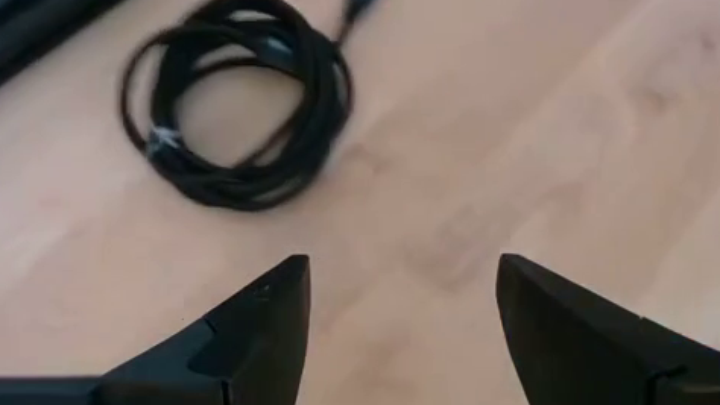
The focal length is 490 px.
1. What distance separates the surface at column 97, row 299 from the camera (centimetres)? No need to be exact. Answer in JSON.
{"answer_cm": 18}
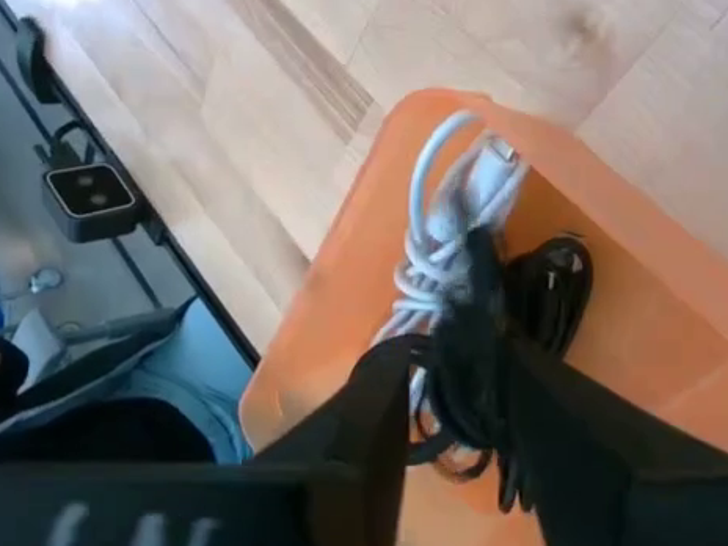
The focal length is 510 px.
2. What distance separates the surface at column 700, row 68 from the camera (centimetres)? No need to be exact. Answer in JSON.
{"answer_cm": 14}
